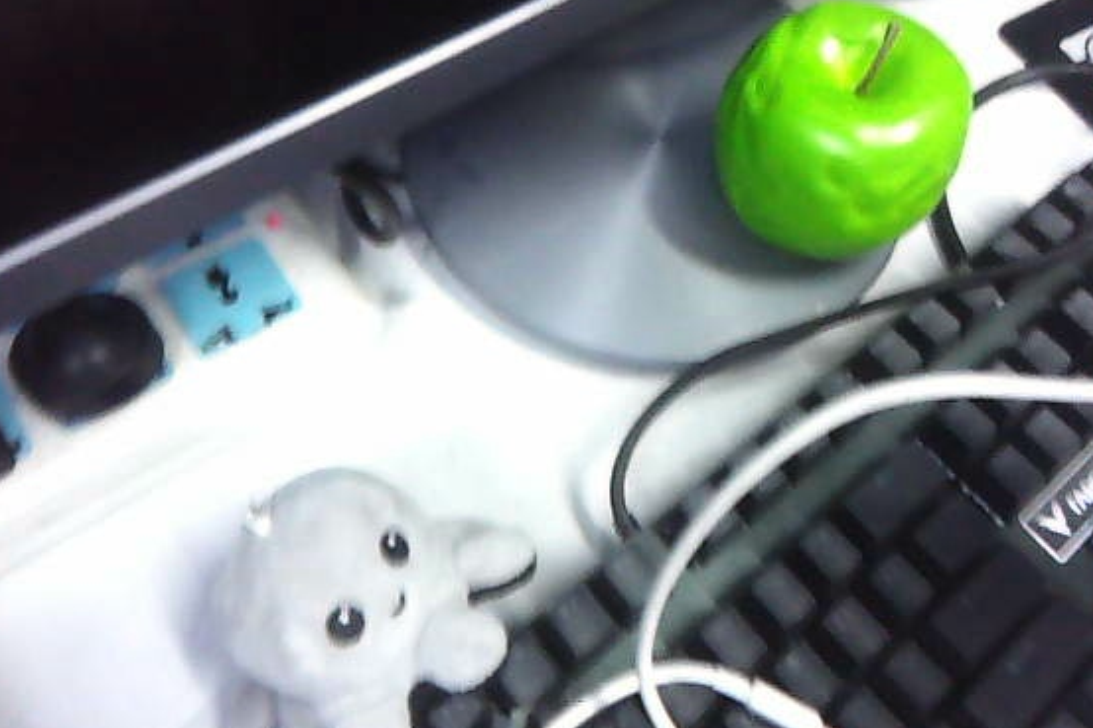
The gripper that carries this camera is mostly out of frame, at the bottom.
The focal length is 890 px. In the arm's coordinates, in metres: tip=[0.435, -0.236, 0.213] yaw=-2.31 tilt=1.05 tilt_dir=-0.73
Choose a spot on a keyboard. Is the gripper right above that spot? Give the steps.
Keyboard: pixel (896, 620)
Where the gripper would land: below the image
Offset right in the image ≈ 0.091 m
Offset up in the image ≈ 0.053 m
Image right, in the arm's axes = (cos(yaw), sin(yaw)) = (cos(-2.31), sin(-2.31)) = (-0.674, -0.739)
Image up, in the arm's axes = (-sin(yaw), cos(yaw)) = (0.739, -0.674)
Move = offset right * image right + offset up * image up = 0.091 * (-0.674, -0.739) + 0.053 * (0.739, -0.674) = (-0.022, -0.103) m
Target = tip + move = (0.435, -0.236) + (-0.022, -0.103) = (0.413, -0.339) m
Length of the move = sqrt((-0.022)^2 + (-0.103)^2) = 0.105 m
Lined up (within 0.02 m)? 0.105 >= 0.02, so no
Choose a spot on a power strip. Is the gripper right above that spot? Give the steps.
Power strip: pixel (229, 296)
Where the gripper would land: below the image
Offset right in the image ≈ -0.109 m
Offset up in the image ≈ 0.147 m
Image right, in the arm's axes = (cos(yaw), sin(yaw)) = (cos(-2.31), sin(-2.31)) = (-0.674, -0.739)
Image up, in the arm's axes = (-sin(yaw), cos(yaw)) = (0.739, -0.674)
Move = offset right * image right + offset up * image up = -0.109 * (-0.674, -0.739) + 0.147 * (0.739, -0.674) = (0.182, -0.019) m
Target = tip + move = (0.435, -0.236) + (0.182, -0.019) = (0.617, -0.255) m
Length of the move = sqrt(0.182^2 + (-0.019)^2) = 0.183 m
Lined up (within 0.02 m)? 0.183 >= 0.02, so no
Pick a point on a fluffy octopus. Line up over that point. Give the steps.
Fluffy octopus: pixel (354, 620)
Where the gripper would land: below the image
Offset right in the image ≈ -0.048 m
Offset up in the image ≈ 0.040 m
Image right, in the arm's axes = (cos(yaw), sin(yaw)) = (cos(-2.31), sin(-2.31)) = (-0.674, -0.739)
Image up, in the arm's axes = (-sin(yaw), cos(yaw)) = (0.739, -0.674)
Move = offset right * image right + offset up * image up = -0.048 * (-0.674, -0.739) + 0.040 * (0.739, -0.674) = (0.062, 0.009) m
Target = tip + move = (0.435, -0.236) + (0.062, 0.009) = (0.497, -0.227) m
Length of the move = sqrt(0.062^2 + 0.009^2) = 0.063 m
Already lined up (within 0.02 m)? 0.063 >= 0.02, so no
